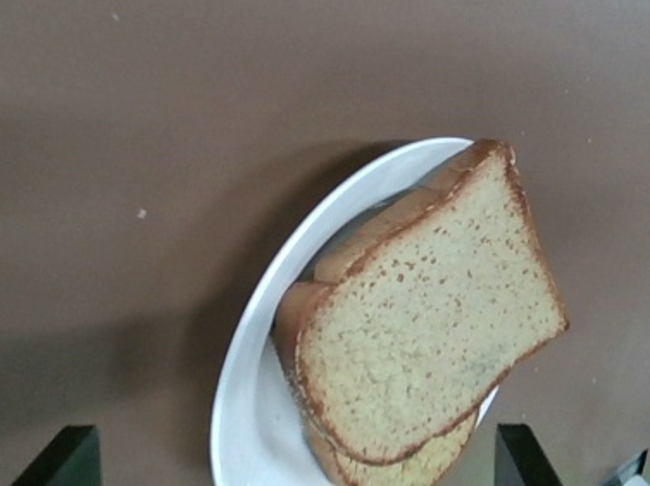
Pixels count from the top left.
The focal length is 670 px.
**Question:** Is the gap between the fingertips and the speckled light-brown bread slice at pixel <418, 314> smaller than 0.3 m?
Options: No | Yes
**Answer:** Yes

